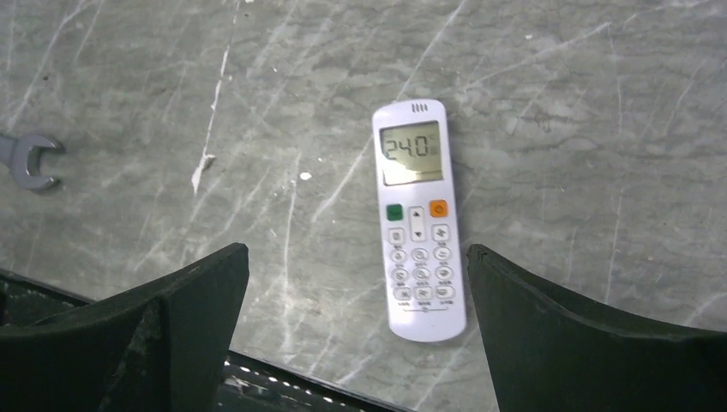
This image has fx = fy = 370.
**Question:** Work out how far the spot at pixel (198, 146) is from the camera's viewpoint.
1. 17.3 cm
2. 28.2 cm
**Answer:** 2.

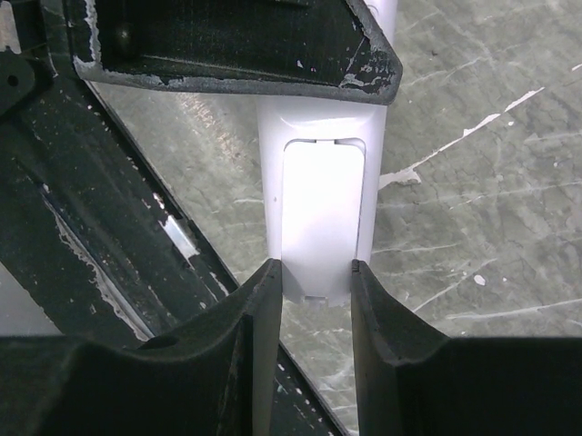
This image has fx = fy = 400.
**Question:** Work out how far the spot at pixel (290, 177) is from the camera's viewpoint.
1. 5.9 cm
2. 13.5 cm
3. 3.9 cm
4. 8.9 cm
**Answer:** 2.

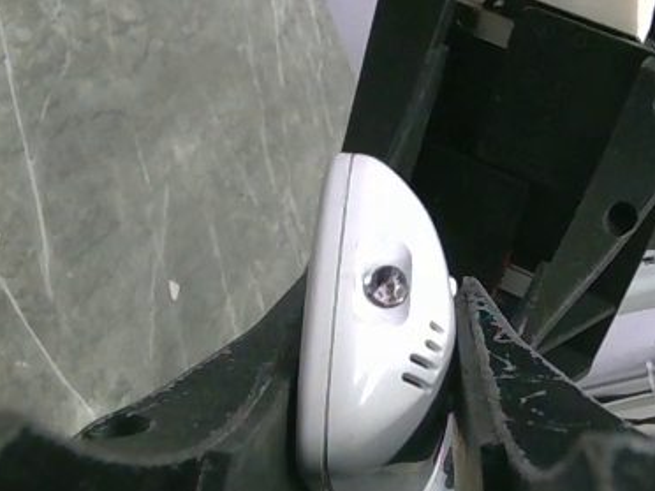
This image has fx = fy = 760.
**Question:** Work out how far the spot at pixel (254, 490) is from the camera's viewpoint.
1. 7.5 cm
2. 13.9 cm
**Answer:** 1.

